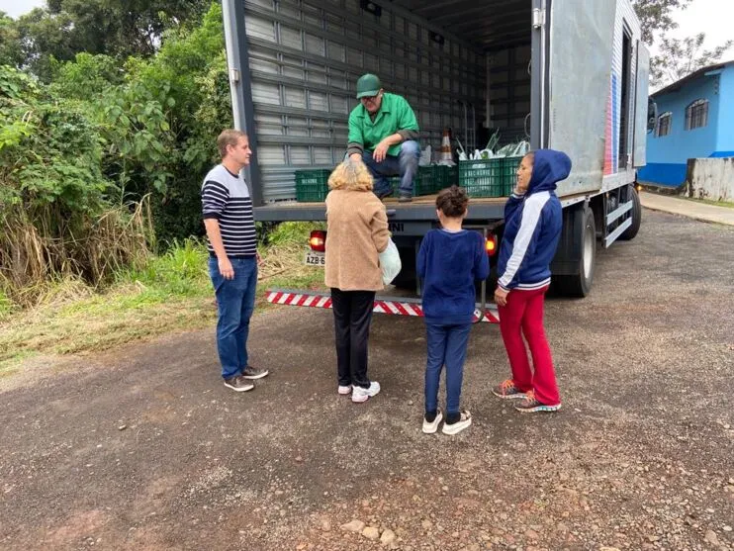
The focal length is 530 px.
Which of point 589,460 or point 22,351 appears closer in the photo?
point 589,460

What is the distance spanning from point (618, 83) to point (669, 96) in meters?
21.6

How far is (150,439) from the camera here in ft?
10.2

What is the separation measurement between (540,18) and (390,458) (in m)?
3.03

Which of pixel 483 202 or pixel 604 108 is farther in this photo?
pixel 604 108

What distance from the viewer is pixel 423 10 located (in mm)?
6949

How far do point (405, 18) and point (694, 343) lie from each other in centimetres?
508

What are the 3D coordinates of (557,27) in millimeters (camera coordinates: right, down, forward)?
(1355, -1767, 3768)

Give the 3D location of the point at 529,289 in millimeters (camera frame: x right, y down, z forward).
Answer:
(944, 80, 3070)

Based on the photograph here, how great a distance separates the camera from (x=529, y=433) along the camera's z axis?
295 centimetres

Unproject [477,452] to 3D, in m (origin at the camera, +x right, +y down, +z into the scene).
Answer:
(0.58, 0.93, 2.79)

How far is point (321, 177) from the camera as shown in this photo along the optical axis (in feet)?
15.6

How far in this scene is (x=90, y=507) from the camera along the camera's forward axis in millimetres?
2496

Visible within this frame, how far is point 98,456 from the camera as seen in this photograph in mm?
2951

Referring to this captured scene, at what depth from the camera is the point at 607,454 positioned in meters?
2.71

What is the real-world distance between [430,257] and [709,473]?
170 centimetres

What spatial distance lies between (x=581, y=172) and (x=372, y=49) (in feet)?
9.55

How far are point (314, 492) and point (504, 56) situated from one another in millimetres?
8626

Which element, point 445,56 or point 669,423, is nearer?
point 669,423

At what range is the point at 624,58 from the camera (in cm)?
704

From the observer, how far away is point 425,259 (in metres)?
3.02

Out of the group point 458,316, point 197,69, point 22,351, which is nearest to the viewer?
point 458,316

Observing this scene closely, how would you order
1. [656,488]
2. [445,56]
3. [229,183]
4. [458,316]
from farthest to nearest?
1. [445,56]
2. [229,183]
3. [458,316]
4. [656,488]
